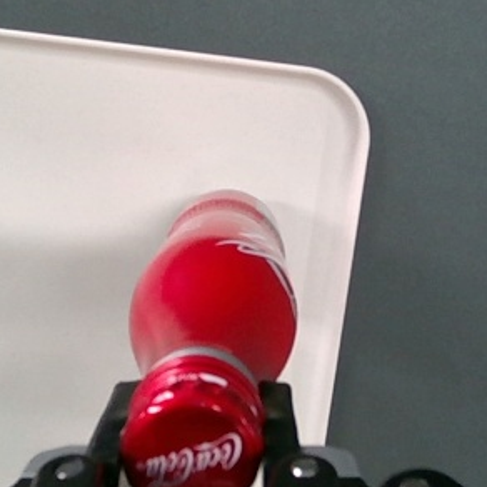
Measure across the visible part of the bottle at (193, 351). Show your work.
True span ≈ 4.3 cm
Edge pixels: (132, 347), (285, 359)
Span in pixels = √((285 - 132)² + (359 - 347)²) = 153 px
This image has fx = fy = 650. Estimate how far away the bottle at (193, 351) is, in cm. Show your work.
Distance = focal length × true span / span in pixels = 650 × 4.3 / 153 = 18.3 cm
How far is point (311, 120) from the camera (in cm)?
32.1
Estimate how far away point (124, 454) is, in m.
0.124
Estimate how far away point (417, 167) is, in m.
0.327
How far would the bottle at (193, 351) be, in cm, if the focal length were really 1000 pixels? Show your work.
Distance = focal length × true span / span in pixels = 1000 × 4.3 / 153 = 28.1 cm
